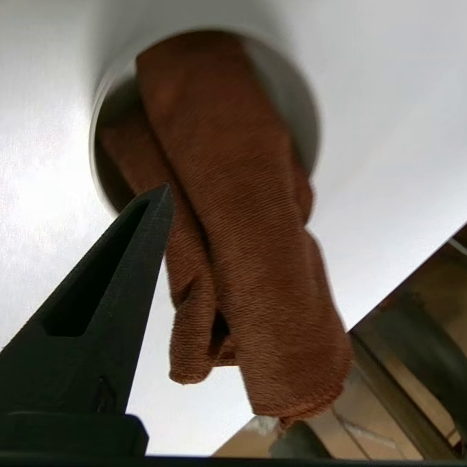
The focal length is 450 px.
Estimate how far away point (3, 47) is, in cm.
21.3
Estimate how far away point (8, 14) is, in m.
0.209
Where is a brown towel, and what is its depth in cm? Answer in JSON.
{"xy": [257, 321], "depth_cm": 19.4}
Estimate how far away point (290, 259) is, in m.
0.199
